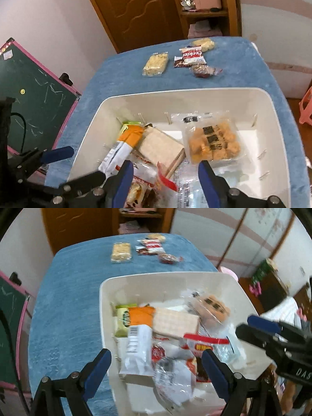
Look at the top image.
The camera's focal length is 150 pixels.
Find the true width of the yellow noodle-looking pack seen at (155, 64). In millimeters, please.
Approximately 71 millimeters.
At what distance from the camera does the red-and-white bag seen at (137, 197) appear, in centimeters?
Maybe 17.8 centimeters.
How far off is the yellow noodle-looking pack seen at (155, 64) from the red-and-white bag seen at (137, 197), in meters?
Around 0.374 meters, point to point.
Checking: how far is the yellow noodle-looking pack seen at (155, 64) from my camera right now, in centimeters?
I'd say 42.0 centimeters.
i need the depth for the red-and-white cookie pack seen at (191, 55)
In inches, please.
The camera is 15.8 inches from the red-and-white cookie pack seen at (191, 55).
